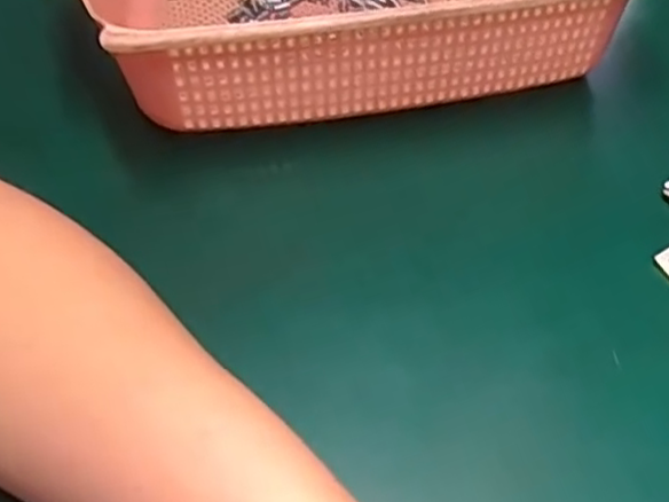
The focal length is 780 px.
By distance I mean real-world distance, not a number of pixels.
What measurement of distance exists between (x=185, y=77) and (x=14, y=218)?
107 millimetres

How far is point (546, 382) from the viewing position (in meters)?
0.295

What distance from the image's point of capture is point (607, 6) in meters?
0.355

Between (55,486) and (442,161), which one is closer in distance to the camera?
(55,486)

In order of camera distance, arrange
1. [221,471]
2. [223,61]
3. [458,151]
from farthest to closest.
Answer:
[458,151] → [223,61] → [221,471]

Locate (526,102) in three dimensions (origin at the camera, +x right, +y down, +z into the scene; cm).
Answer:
(10.2, -7.9, 40.4)

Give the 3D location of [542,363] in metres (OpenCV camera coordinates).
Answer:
(0.081, 0.044, 0.300)

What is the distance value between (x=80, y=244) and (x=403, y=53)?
0.166 metres

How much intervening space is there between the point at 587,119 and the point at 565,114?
0.044 ft

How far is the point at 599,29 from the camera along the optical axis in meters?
0.368

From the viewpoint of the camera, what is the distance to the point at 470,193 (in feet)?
1.174

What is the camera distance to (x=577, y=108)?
409mm

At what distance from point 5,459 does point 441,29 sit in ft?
0.780

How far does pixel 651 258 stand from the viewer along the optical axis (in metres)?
0.329

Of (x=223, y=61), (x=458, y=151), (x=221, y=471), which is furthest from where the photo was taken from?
(x=458, y=151)

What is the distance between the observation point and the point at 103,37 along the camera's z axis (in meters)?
0.325

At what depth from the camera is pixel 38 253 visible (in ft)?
0.872

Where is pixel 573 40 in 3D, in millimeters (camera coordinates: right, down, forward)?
(117, -103, 370)

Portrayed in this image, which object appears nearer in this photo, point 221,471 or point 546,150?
point 221,471

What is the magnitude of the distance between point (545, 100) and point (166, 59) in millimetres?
195

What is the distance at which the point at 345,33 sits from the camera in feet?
1.090

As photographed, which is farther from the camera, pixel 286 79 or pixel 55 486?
pixel 286 79

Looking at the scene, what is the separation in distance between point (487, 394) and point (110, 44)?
0.206 metres
